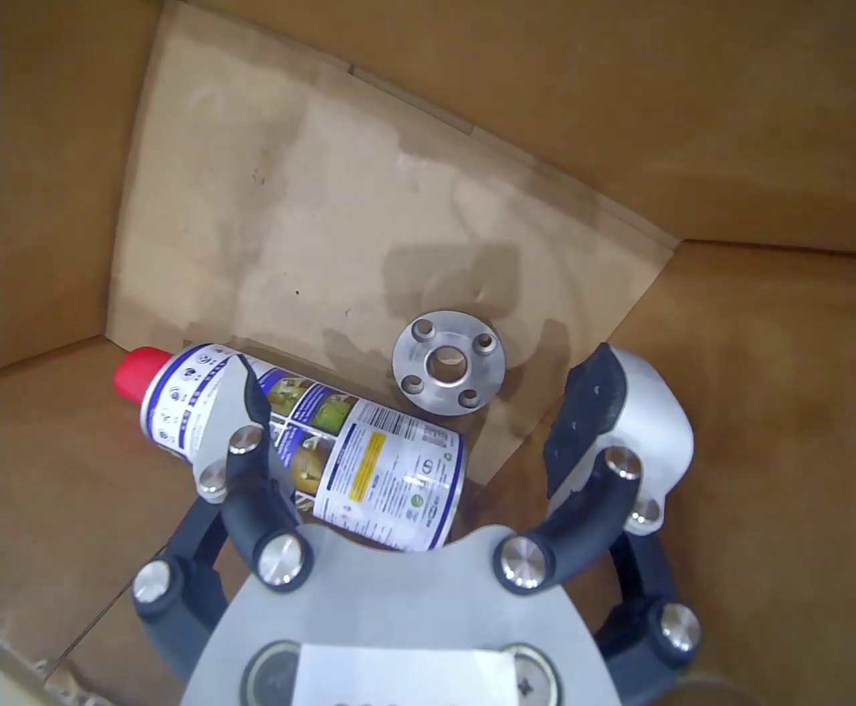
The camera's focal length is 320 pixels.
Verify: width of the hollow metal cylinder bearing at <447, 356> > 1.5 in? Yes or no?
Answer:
Yes.
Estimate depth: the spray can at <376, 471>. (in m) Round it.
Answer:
About 0.14 m.
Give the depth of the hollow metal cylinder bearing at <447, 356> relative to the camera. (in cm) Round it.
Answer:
About 16 cm.
